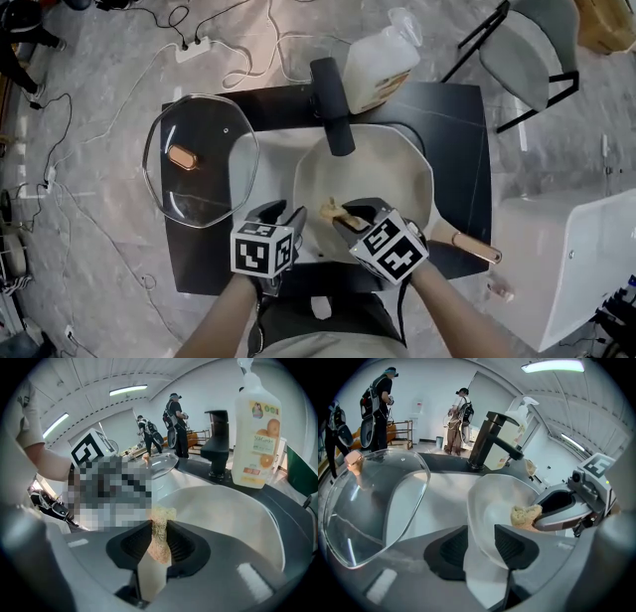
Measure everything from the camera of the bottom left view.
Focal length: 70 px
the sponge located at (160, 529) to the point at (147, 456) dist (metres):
0.32
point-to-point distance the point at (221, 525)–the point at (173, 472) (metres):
0.27
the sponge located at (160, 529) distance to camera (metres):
0.10
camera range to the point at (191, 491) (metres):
0.21
